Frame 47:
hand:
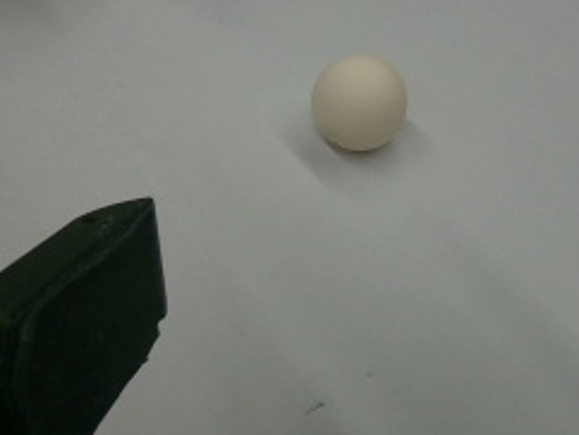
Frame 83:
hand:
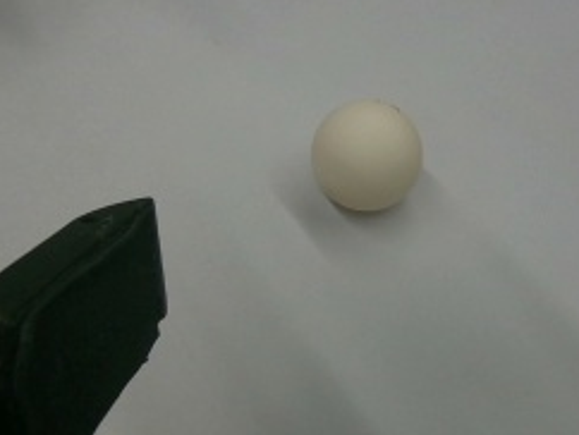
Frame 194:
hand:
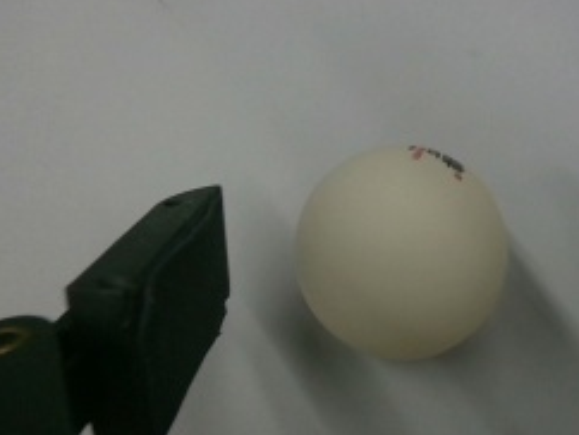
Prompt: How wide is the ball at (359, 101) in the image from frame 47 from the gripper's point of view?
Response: about 38 mm

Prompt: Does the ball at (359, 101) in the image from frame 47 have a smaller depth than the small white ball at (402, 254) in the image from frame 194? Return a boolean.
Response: false

